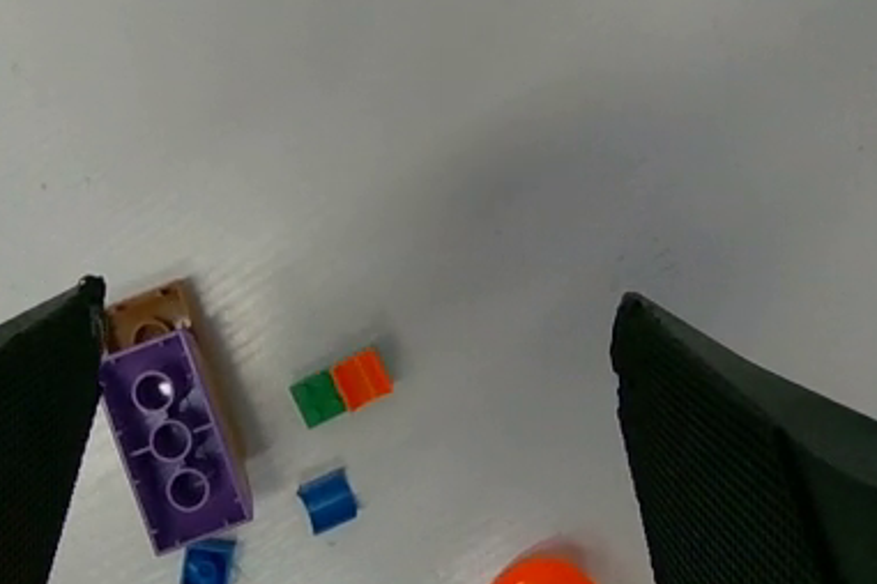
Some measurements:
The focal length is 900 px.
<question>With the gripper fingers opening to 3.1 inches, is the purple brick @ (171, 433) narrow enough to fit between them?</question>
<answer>yes</answer>
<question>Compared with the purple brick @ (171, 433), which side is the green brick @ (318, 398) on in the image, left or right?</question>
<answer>right</answer>
